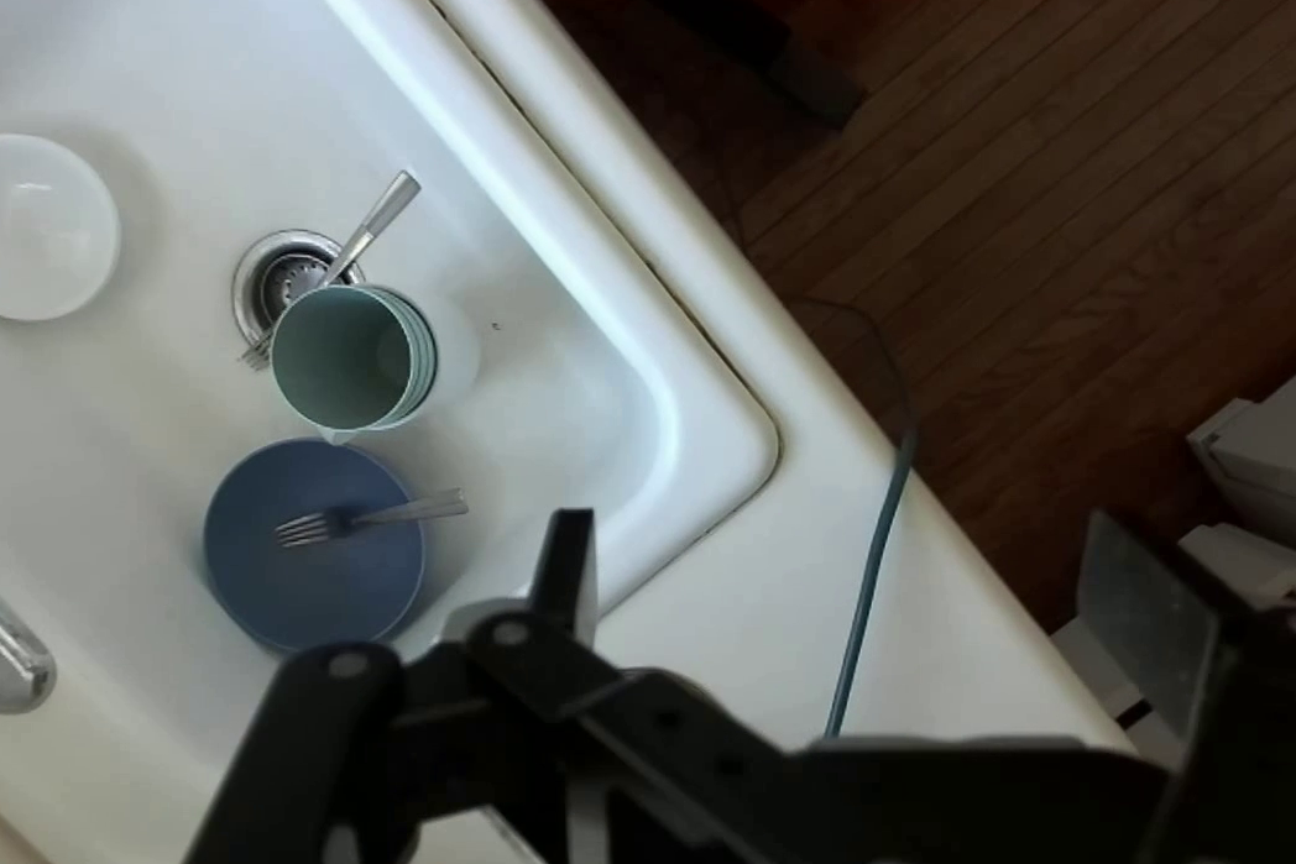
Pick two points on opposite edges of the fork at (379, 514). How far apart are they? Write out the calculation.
Real size ≈ 15.6 cm
Endpoints: (276, 536), (464, 497)
Size in pixels = √((464 − 276)² + (536 − 497)²) = 192 px
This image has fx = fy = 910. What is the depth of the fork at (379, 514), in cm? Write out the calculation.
Distance = focal length × real size / size in pixels = 910 × 15.6 / 192 = 73.9 cm
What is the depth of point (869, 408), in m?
1.50
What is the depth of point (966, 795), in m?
0.09
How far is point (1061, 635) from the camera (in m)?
1.44
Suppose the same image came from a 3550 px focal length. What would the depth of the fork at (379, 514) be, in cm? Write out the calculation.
Distance = focal length × real size / size in pixels = 3550 × 15.6 / 192 = 288.4 cm
